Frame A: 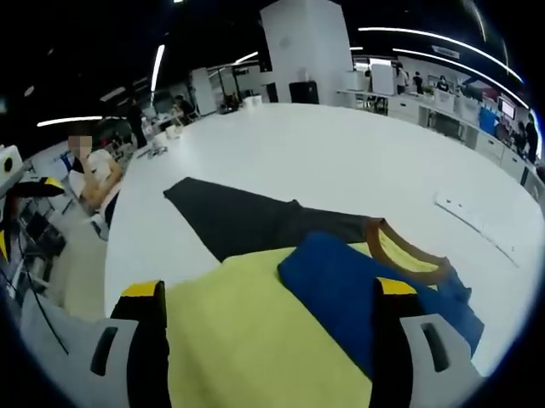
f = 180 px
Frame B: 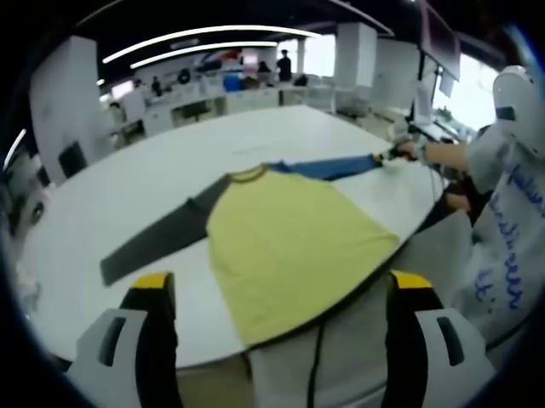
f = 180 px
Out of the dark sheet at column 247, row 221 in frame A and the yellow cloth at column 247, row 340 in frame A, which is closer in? The yellow cloth.
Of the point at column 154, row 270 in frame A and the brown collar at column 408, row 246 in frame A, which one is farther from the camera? The point at column 154, row 270 in frame A.
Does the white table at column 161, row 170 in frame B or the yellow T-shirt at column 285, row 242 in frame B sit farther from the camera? The white table.
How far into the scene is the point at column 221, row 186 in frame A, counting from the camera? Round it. 38 centimetres.
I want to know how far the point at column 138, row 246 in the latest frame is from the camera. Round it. 32 centimetres.
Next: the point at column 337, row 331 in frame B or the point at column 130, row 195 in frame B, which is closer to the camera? The point at column 337, row 331 in frame B.
